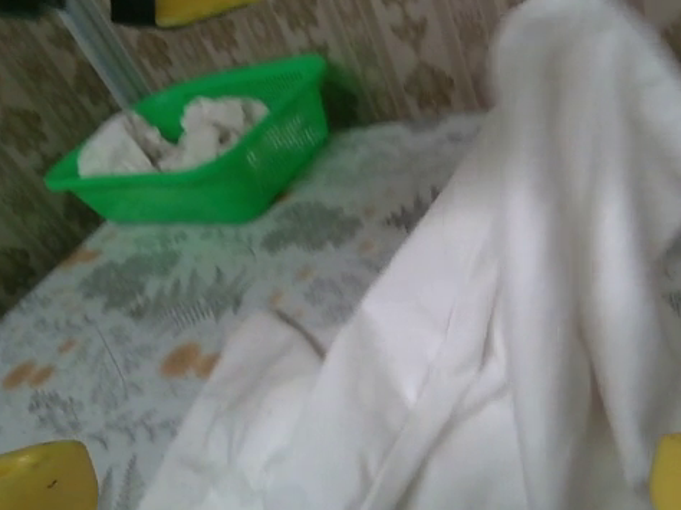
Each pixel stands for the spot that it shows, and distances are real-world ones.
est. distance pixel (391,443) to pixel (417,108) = 53.8 cm
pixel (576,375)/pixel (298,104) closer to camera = pixel (576,375)
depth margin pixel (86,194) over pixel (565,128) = 52.6 cm
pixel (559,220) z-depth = 21.5 cm
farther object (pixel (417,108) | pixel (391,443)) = pixel (417,108)
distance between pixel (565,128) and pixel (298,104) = 46.5 cm
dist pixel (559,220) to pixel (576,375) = 6.0 cm
